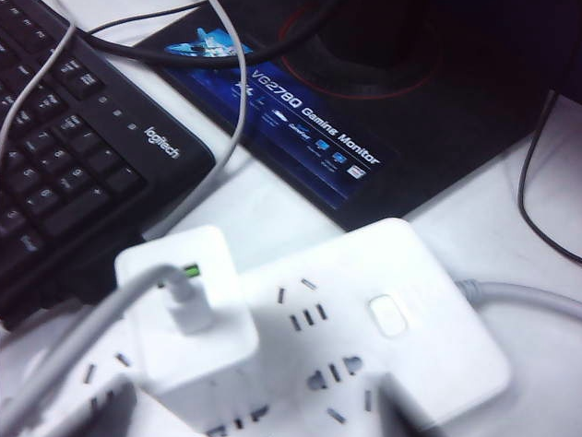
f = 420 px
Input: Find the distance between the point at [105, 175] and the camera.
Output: 0.238 meters.
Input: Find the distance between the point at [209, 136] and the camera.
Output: 0.283 meters.
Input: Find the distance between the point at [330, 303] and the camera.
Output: 0.189 meters.
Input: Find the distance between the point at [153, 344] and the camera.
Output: 0.113 meters.
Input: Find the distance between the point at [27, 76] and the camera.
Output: 0.279 meters.
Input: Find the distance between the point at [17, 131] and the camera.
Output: 0.255 meters.
